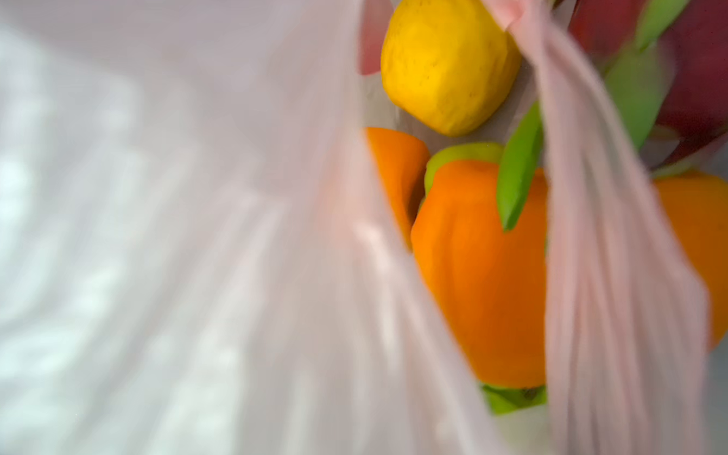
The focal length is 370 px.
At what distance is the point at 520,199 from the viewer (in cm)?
9.6

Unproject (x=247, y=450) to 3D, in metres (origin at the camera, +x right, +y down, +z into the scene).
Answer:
(-0.025, 0.047, 0.091)

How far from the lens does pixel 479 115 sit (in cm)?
17.3

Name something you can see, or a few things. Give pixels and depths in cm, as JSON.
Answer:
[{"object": "round orange-and-yellow fruit", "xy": [482, 279], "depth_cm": 10.6}]

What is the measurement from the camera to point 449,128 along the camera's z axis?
17.7 cm

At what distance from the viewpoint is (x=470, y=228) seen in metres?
0.106

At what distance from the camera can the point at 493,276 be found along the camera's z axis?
105 millimetres

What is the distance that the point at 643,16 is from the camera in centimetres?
9.7

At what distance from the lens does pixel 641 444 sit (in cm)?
7.9

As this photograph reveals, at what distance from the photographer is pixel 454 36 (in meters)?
0.156

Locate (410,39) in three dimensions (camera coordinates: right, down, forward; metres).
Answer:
(0.023, -0.084, 0.168)
